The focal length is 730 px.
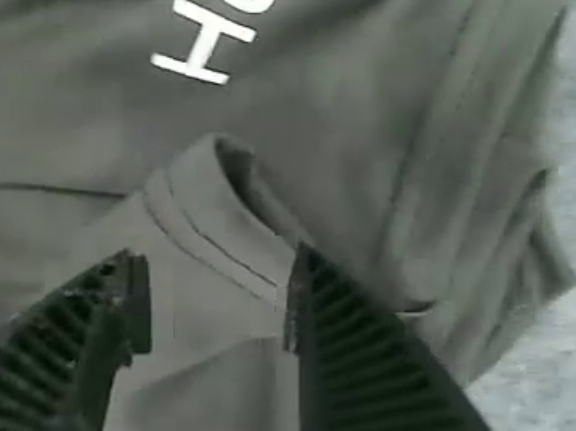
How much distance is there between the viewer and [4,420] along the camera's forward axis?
3.54 inches

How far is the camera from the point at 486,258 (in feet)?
0.690

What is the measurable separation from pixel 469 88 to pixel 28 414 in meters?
0.147

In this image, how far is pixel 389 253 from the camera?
20.3cm

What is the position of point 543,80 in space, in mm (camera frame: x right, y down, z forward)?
(67, -36, 203)

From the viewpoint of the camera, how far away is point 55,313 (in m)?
0.111

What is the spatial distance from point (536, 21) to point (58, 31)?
0.122m

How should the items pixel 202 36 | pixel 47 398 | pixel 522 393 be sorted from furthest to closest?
1. pixel 522 393
2. pixel 202 36
3. pixel 47 398

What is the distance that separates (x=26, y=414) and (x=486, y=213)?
0.151m

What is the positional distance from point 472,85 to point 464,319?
64 mm

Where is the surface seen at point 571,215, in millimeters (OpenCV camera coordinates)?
(82, 0, 227)

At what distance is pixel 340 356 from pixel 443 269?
4.06 inches

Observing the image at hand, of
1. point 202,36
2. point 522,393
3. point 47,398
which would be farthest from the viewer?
point 522,393

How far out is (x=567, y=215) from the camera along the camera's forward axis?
227 millimetres

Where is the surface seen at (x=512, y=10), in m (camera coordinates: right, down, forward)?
(0.057, -0.053, 0.195)

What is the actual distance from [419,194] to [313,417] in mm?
119

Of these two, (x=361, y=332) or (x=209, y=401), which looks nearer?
(x=361, y=332)

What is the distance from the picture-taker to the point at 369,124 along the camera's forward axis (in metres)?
0.198

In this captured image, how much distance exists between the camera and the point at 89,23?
17.4cm

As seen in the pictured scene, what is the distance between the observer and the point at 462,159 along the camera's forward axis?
205mm

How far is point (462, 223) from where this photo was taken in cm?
20.8

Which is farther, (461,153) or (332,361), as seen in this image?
(461,153)

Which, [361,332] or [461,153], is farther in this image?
[461,153]
